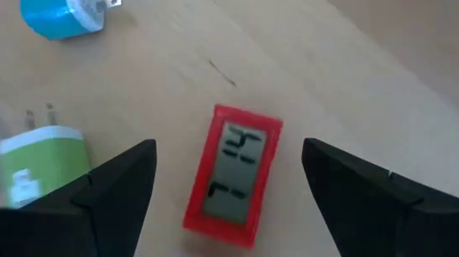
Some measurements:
check: width of the grey digit display < 0.9 centimetres? (Y/N)
=> N
How long is the grey digit display physically?
=> The estimate for the length of the grey digit display is 4.5 centimetres.
How far does the grey digit display lie from the point of view of this shot?
=> From where the picture was taken, the grey digit display is about 13.6 centimetres away.
